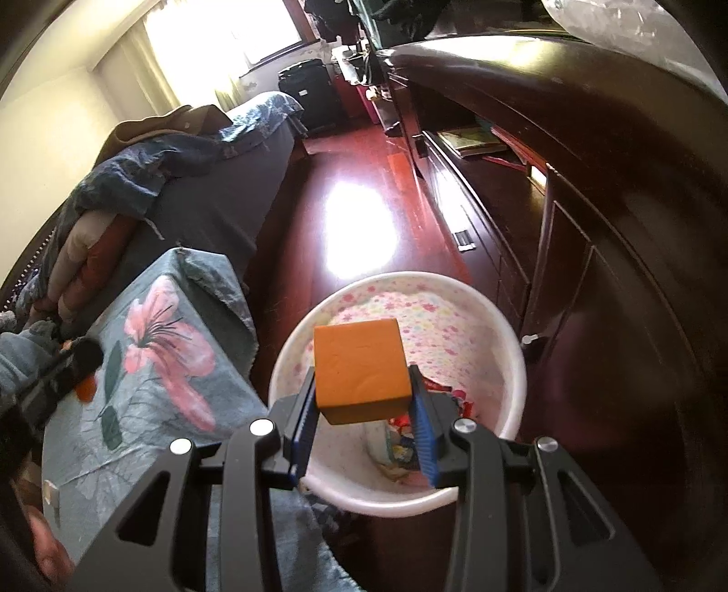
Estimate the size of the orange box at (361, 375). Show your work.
Physical size ≈ 4.0 cm
Edges: (356, 322), (366, 421)
Size in pixels = √((366 - 356)² + (421 - 322)²) = 100 px
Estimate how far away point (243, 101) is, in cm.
210.3
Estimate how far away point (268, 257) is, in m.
1.196
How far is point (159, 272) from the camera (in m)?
0.322
